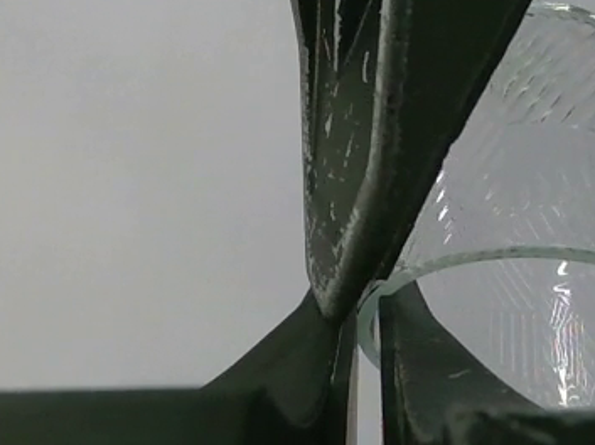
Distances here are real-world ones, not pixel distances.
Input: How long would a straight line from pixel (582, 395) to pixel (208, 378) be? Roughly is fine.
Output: About 0.45 m, straight-line.
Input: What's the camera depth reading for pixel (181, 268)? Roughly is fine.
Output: Approximately 0.56 m.
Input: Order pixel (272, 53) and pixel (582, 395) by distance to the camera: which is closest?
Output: The closer one is pixel (582, 395).
